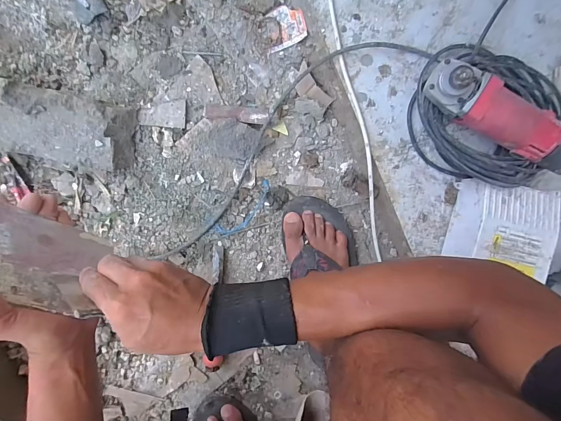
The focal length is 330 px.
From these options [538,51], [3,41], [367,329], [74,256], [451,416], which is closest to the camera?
[451,416]

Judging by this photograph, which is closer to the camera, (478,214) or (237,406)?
(478,214)

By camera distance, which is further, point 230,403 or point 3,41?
point 230,403

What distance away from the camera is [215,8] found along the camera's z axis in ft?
1.67

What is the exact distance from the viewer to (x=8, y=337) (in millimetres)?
260

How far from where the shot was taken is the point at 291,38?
52.7 cm

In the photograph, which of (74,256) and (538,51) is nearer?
(74,256)

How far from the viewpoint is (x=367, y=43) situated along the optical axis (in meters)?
0.49

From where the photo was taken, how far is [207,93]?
0.53m

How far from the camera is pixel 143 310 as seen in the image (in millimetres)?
272

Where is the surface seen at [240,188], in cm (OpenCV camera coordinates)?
(-6.7, -3.6, 54.1)

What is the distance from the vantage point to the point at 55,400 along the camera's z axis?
28.4cm

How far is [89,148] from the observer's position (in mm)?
474

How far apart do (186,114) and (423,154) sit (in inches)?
15.00

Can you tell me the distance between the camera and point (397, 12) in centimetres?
50.0

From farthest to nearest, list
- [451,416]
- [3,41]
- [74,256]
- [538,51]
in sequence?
1. [538,51]
2. [3,41]
3. [74,256]
4. [451,416]

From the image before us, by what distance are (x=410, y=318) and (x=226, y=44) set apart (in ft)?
1.56

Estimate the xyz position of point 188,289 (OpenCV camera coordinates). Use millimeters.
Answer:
(-86, 74, 304)

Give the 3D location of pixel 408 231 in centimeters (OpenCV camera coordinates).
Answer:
(20.6, 3.4, 54.4)

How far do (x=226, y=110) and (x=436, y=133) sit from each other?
1.034 ft

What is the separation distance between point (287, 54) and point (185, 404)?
622 mm

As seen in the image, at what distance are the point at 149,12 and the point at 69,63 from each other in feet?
0.48

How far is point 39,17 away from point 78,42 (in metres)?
0.06
